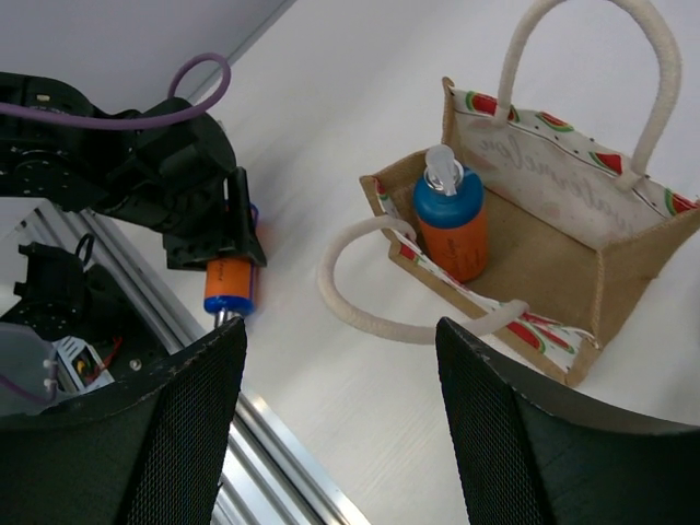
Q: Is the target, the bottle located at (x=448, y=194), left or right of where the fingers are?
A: Right.
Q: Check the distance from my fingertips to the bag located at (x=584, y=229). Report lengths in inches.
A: Roughly 13.0 in.
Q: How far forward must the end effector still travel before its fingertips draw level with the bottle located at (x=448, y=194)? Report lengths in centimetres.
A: Roughly 16.1 cm.
